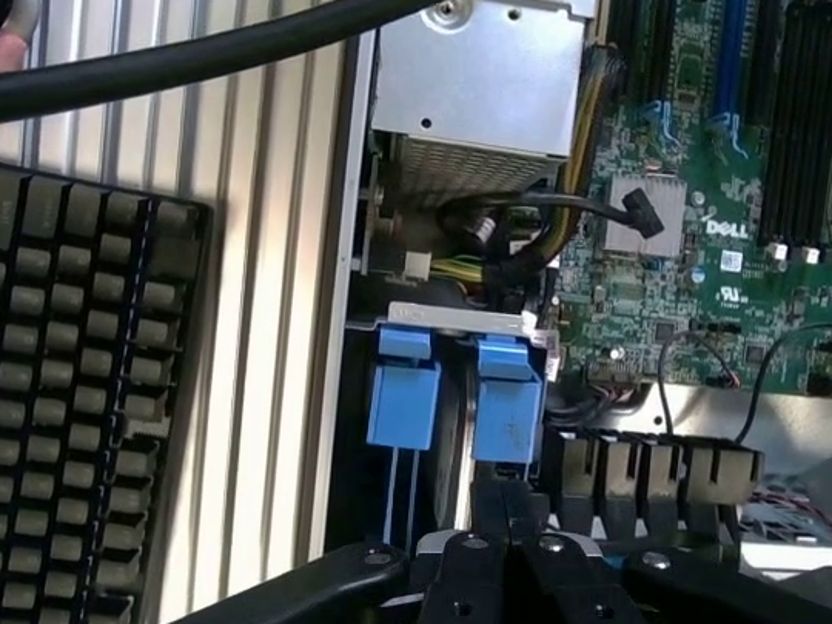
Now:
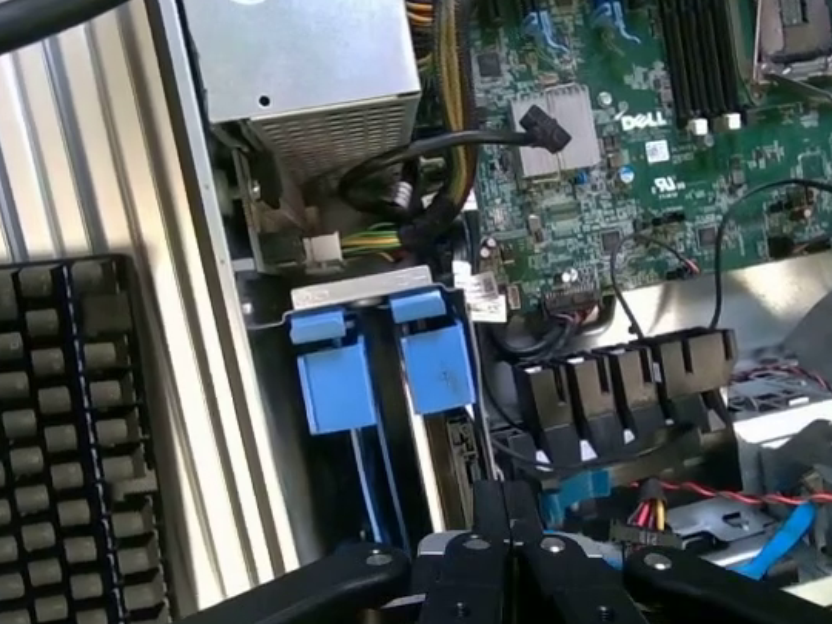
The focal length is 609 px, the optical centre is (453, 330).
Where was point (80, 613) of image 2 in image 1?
[57, 536]
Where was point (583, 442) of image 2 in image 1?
[596, 519]
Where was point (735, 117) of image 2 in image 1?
[814, 253]
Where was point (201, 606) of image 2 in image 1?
[168, 562]
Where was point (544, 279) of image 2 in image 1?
[592, 349]
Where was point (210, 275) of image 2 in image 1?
[324, 265]
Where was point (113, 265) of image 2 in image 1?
[196, 214]
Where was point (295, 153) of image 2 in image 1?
[420, 171]
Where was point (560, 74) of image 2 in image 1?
[664, 164]
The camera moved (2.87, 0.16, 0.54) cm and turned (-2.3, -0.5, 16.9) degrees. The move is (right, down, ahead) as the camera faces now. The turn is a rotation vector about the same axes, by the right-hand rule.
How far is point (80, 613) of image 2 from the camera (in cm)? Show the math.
Same point in image 1: (57, 536)
Lens distortion: small
With the camera's turn undone = (57, 536) rotated by (2.3, 0.5, -16.9) degrees = (142, 611)
Disparity in x = 142 - 80 = 62 px
Pixels from centre = 142 - 453 = -311 px
Depth = (focal length * move right - pixels from centre * move ahead) / disparity = (609 * 2.87 - (-311) * 0.54) / 62 = (1747.83 - (-167.94)) / 62 = 1915.77 / 62 = 30.9 cm
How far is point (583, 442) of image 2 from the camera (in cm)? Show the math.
Same point in image 1: (596, 519)
Lens distortion: small
With the camera's turn undone = (596, 519) rotated by (2.3, 0.5, -16.9) degrees = (645, 443)
Disparity in x = 645 - 583 = 62 px
Pixels from centre = 645 - 453 = 192 px
Depth = (focal length * move right - pixels from centre * move ahead) / disparity = (609 * 2.87 - 192 * 0.54) / 62 = (1747.83 - 103.68) / 62 = 1644.15 / 62 = 26.5 cm
